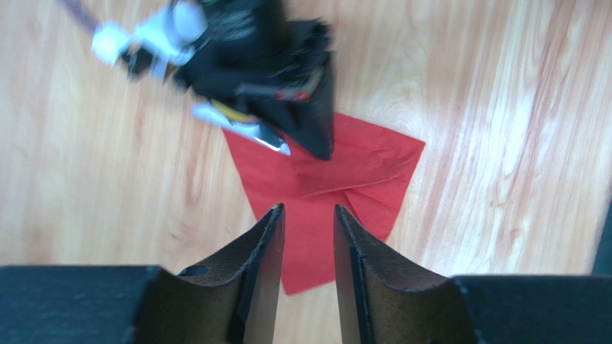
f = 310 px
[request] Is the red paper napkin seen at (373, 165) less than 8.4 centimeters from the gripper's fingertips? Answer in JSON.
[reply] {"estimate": false}
